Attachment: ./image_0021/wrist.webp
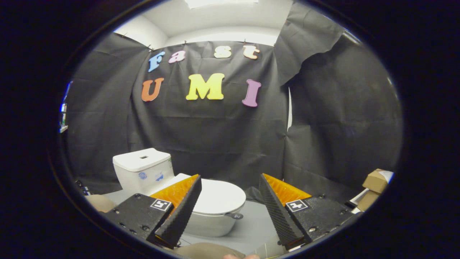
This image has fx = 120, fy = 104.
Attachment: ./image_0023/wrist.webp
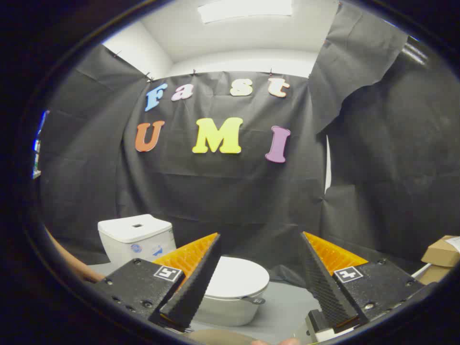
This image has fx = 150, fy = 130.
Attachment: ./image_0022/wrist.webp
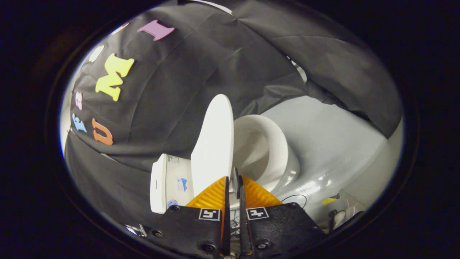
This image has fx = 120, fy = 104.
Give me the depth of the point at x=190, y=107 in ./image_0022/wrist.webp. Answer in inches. I'd say 34.4 inches.
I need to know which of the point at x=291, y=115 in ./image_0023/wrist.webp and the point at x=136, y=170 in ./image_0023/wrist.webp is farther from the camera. It would be the point at x=136, y=170 in ./image_0023/wrist.webp.
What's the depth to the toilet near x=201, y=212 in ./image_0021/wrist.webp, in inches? Its depth is about 14.1 inches.
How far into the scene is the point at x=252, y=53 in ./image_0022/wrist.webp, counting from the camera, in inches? I'd say 23.7 inches.
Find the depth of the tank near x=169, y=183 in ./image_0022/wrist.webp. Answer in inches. It's about 16.5 inches away.
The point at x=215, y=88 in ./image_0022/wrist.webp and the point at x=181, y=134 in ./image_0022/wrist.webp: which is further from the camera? The point at x=181, y=134 in ./image_0022/wrist.webp is more distant.
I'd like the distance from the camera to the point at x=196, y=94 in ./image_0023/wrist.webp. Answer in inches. Roughly 53.5 inches from the viewpoint.
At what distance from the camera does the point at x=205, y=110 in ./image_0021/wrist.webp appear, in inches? 44.7 inches from the camera.
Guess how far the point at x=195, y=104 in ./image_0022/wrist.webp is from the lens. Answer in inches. About 34.1 inches from the camera.
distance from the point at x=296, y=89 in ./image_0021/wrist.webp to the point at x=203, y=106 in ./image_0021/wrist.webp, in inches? Just about 36.6 inches.
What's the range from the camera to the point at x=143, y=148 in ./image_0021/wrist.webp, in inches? Its depth is about 46.0 inches.
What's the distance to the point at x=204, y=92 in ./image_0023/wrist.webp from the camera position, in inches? Looks like 53.0 inches.
